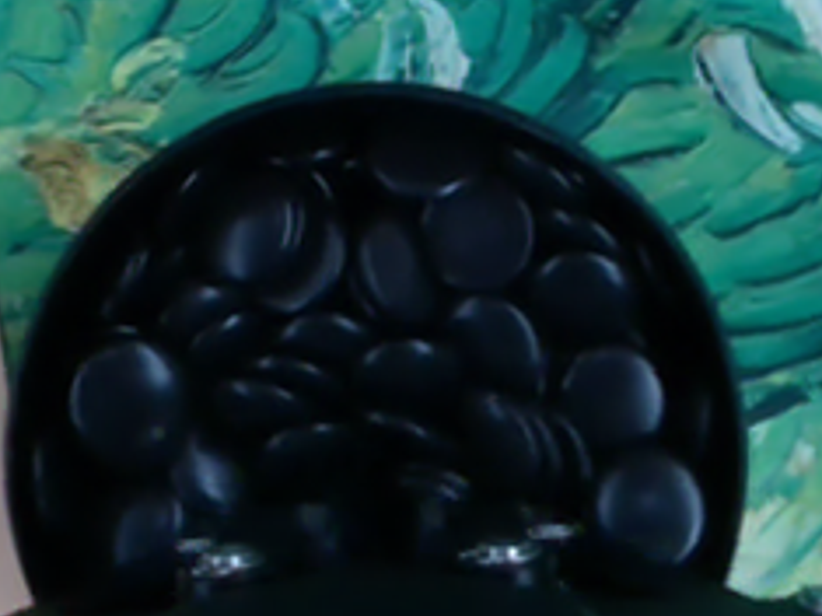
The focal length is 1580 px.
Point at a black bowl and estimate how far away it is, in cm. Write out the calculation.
Location: (376, 334)
Edges: (27, 354), (716, 326)
Span in the image = sqrt((716 - 27)^2 + (354 - 326)^2) = 690 px
Actual span ≈ 12.3 cm
Depth = focal length * actual span / span in the image = 1580 * 12.3 / 690 = 28.2 cm
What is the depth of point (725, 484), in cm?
27.8
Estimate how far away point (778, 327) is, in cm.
31.8
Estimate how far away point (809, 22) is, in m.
0.317
